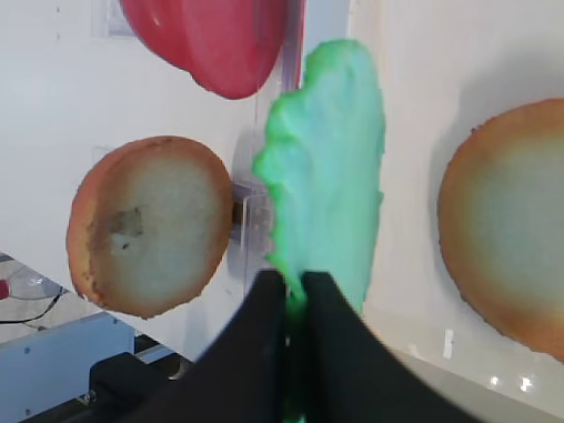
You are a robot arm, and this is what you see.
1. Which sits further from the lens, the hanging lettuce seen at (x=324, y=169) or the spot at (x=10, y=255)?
spot at (x=10, y=255)
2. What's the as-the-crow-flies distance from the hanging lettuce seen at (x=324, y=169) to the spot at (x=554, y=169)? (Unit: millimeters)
112
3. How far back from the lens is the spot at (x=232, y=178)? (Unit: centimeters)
32.3
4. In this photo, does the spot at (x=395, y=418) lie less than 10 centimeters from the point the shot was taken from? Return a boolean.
true
